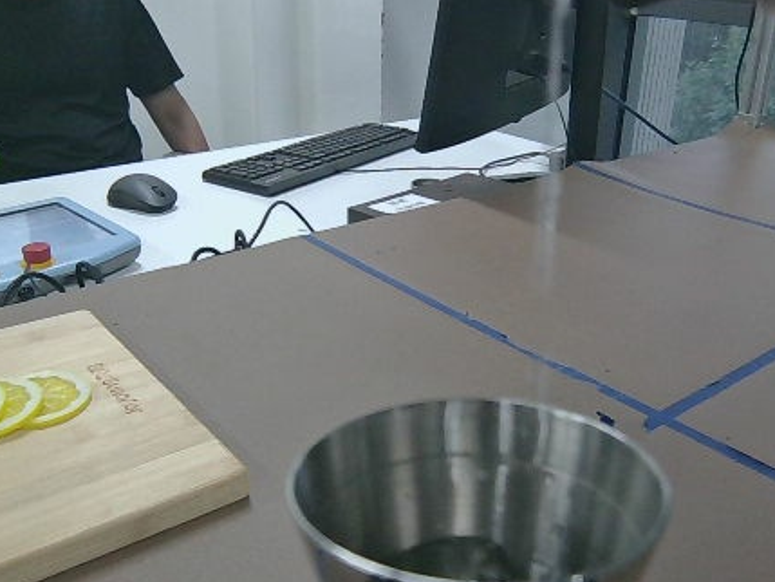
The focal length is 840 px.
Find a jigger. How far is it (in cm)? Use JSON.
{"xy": [477, 563], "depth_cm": 14.6}
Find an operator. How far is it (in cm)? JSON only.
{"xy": [24, 38], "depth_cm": 160.2}
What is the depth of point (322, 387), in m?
0.540
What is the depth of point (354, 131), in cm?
156.4
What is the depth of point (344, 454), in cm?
13.8
